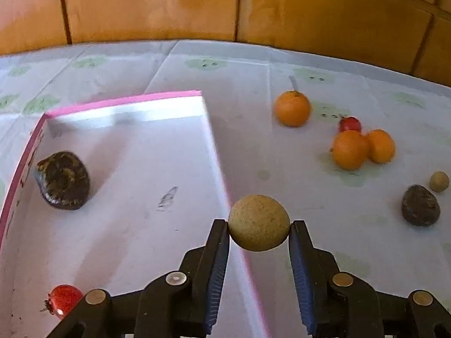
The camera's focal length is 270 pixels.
(1) I'm curious how wide the tan round fruit at [258, 222] is. Report lengths in centimetres.
Solution: 2.7 cm.
(2) Depth check: which is nearer the camera, the dark wrinkled fruit at [62, 180] or the small red fruit at [61, 299]?
Solution: The small red fruit.
(3) Along the viewing direction, how far away is the pink-edged tray at [179, 165] (centimetres)?
Solution: 23.2 cm.
